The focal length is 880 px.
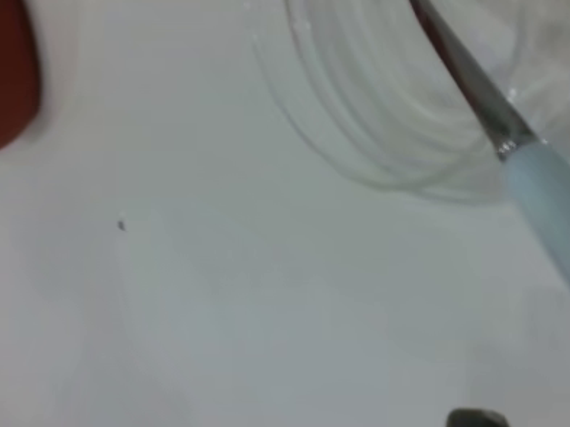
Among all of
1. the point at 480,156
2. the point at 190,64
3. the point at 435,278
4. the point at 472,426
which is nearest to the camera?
the point at 472,426

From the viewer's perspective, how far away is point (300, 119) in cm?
22.7

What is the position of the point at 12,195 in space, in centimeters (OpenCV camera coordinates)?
(-12.9, -0.9, 42.1)

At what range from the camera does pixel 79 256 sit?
377 millimetres

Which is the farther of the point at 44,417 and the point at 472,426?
the point at 44,417

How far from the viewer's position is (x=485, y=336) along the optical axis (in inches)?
7.78

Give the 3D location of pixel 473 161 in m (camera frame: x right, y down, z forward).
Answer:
(0.039, -0.011, 0.185)

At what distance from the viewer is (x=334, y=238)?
23.1cm

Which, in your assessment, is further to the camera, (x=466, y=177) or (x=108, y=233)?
(x=108, y=233)

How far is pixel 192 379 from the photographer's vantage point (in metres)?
0.33

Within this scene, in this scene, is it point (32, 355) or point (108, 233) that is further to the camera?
point (32, 355)

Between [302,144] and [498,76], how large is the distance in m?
0.07

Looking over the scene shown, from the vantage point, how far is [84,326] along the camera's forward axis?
0.40m

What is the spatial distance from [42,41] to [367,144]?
17.7 cm

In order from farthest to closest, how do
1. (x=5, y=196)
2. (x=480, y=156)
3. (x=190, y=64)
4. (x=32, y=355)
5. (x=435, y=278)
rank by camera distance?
(x=32, y=355)
(x=5, y=196)
(x=190, y=64)
(x=435, y=278)
(x=480, y=156)

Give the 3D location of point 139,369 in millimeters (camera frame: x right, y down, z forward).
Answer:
(-60, 64, 362)

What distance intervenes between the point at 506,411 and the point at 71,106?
0.21 meters

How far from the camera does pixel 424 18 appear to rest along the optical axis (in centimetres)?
18.4

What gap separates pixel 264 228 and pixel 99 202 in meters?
0.11

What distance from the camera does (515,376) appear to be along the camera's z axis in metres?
0.19

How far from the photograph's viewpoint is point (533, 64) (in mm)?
166

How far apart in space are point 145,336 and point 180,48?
130 mm

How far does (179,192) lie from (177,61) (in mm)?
45
